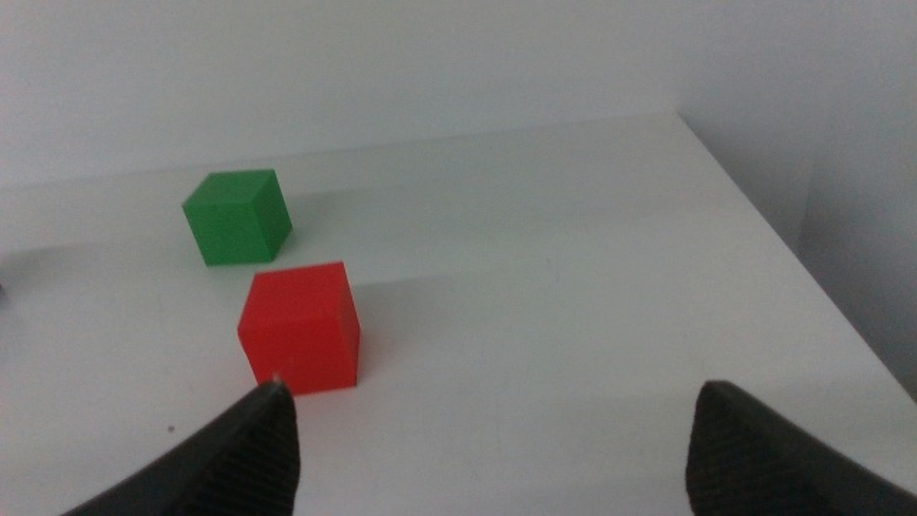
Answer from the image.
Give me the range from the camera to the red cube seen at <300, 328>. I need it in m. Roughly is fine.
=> 0.32 m
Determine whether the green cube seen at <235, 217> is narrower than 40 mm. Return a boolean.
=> false
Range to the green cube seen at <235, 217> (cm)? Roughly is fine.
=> 45 cm
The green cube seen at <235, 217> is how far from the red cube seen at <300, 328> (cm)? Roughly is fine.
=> 16 cm
